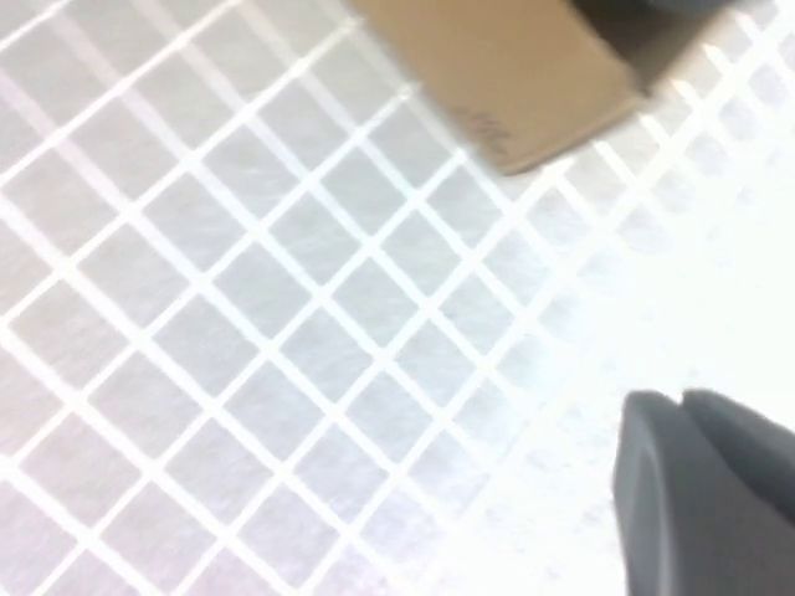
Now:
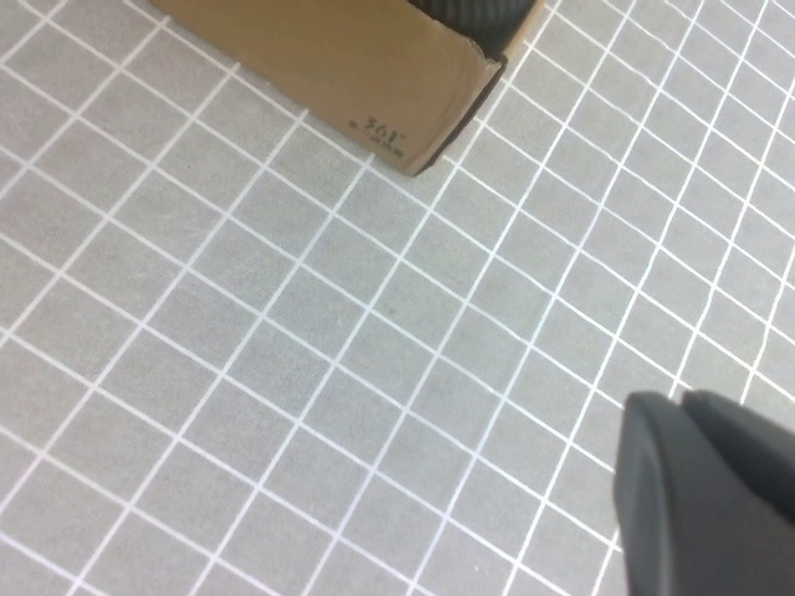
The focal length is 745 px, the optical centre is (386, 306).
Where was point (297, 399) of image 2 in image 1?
[337, 389]
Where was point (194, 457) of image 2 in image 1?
[226, 430]
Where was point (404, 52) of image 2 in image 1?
[541, 62]
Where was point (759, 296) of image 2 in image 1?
out of view
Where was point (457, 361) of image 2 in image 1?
[504, 378]
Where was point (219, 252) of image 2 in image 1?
[290, 220]
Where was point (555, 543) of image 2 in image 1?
[558, 579]
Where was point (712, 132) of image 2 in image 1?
out of view
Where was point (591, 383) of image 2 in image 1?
hidden
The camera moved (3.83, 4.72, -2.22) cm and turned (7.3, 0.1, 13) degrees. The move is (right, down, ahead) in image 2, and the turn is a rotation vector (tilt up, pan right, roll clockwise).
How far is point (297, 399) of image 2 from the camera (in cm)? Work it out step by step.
In image 1: (337, 389)
Lens distortion: small
Corrected for the turn = (337, 389) rotated by (-7.3, -0.1, -13) degrees = (366, 496)
Disparity in y = 496 − 399 = 97 px
Pixels from centre = 496 − 306 = 190 px
Depth = (focal length × move down − pixels from centre × move ahead) / disparity = (745 × 4.72 − 190 × (-2.22)) / 97 = (3516.4 − (-421.8)) / 97 = 3938.2 / 97 = 40.6 cm
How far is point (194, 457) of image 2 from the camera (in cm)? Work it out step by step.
In image 1: (226, 430)
Lens distortion: small
Corrected for the turn = (226, 430) rotated by (-7.3, -0.1, -13) degrees = (263, 564)
Disparity in y = 564 − 457 = 107 px
Pixels from centre = 564 − 306 = 258 px
Depth = (focal length × move down − pixels from centre × move ahead) / disparity = (745 × 4.72 − 258 × (-2.22)) / 107 = (3516.4 − (-572.76)) / 107 = 4089.16 / 107 = 38.2 cm
